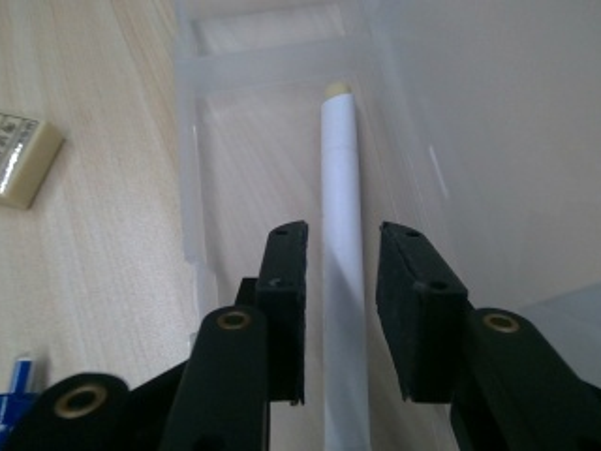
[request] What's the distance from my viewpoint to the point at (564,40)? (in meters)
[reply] roughly 0.170 meters
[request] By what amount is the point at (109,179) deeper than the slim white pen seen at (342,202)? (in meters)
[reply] roughly 0.047 meters
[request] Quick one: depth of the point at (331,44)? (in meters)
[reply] roughly 0.172 meters
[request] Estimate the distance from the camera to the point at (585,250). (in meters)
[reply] roughly 0.137 meters
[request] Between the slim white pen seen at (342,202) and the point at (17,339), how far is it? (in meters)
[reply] roughly 0.114 meters
